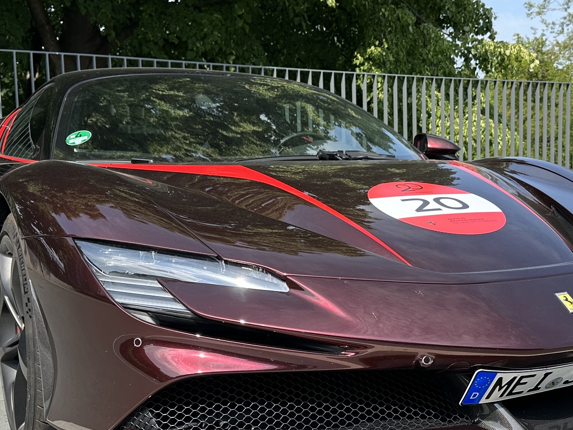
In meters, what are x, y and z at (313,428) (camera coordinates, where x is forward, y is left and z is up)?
(2.02, -0.07, -0.51)

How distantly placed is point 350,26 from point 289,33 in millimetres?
1214

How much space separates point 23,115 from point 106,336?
7.08 ft

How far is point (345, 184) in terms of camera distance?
2800 mm

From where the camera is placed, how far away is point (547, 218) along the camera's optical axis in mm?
2728

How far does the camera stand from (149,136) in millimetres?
3283

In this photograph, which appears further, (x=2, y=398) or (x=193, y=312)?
(x=2, y=398)

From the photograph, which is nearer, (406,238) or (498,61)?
(406,238)

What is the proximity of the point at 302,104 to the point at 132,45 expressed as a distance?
12422 mm

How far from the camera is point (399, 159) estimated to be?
11.1ft

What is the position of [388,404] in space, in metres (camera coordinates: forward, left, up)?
(2.04, -0.25, -0.46)

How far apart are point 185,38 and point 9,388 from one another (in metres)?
13.1

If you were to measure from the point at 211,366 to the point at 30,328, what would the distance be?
0.76m

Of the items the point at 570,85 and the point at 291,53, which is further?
the point at 291,53

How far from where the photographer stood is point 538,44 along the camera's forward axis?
45343 mm

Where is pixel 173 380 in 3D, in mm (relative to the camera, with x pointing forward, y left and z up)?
(1963, 257, -378)

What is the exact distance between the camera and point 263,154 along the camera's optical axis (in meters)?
3.25

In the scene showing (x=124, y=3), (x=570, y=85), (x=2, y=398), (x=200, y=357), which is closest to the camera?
(x=200, y=357)

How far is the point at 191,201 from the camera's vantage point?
2.49m

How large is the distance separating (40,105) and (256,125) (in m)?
1.01

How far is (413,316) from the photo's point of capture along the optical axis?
202 cm

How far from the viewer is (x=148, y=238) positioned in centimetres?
218

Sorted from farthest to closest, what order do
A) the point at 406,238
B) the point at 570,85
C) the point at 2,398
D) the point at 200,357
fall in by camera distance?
the point at 570,85 → the point at 2,398 → the point at 406,238 → the point at 200,357
